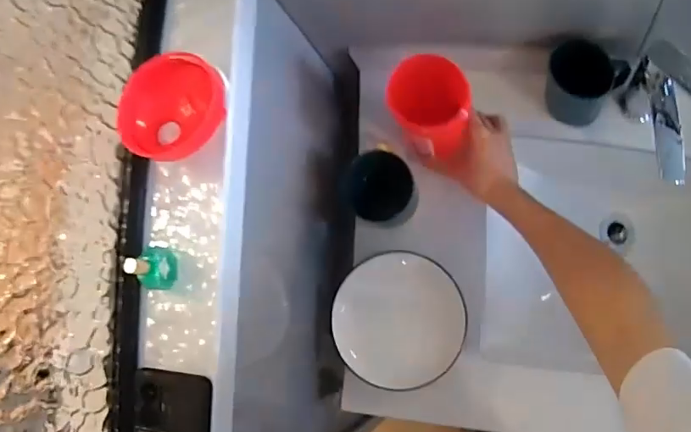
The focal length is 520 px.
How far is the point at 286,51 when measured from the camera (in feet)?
2.056

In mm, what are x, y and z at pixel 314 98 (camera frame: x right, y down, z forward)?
(-37, -161, 699)

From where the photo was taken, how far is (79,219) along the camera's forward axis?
38.3 cm

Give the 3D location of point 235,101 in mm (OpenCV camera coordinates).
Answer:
(-93, -105, 453)

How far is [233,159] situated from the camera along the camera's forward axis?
44.6 centimetres

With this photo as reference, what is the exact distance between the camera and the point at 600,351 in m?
0.408

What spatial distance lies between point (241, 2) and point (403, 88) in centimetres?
18.6

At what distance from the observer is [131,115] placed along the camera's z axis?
1.389 ft

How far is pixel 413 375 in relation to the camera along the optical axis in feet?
2.120

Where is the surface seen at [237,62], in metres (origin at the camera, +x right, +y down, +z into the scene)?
(-0.091, -0.144, 0.458)

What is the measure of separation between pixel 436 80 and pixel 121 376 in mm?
433

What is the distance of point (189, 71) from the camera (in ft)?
1.431

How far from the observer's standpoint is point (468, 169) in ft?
1.973

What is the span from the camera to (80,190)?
387mm
